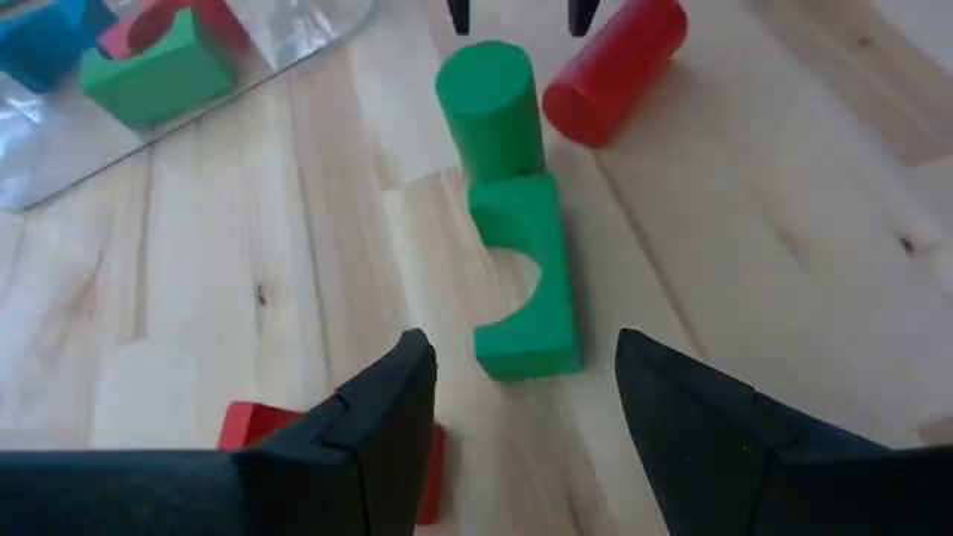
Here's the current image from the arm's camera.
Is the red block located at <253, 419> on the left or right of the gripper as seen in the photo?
It's left for the red block located at <253, 419>.

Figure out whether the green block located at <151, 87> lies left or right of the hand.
I'm going with left.

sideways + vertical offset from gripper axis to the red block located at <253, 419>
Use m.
Move 0.078 m left and 0.035 m down.

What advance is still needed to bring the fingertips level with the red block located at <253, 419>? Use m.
0.023 m or so.

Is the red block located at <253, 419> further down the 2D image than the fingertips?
Yes.

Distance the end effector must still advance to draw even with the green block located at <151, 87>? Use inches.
6.2 in ahead.

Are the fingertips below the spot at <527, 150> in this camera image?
Yes.

